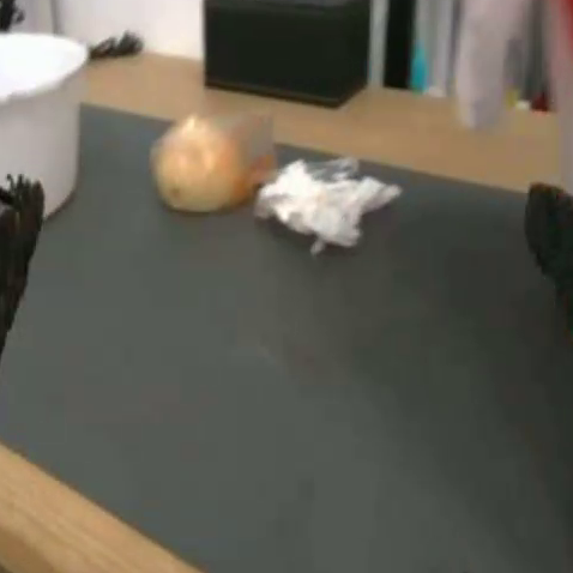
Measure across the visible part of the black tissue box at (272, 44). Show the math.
Actual size ≈ 22.3 cm
Edge pixels: (203, 39), (368, 51)
Apparent size = √((368 − 203)² + (51 − 39)²) = 165 px
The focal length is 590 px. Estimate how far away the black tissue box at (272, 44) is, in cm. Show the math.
Depth = focal length × actual size ÷ apparent size = 590 × 22.3 ÷ 165 = 79.7 cm
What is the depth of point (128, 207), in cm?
51.4
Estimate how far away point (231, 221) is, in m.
0.490
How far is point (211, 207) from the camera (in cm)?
48.7
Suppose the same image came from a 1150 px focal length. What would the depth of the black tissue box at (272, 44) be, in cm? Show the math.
Depth = focal length × actual size ÷ apparent size = 1150 × 22.3 ÷ 165 = 155.4 cm
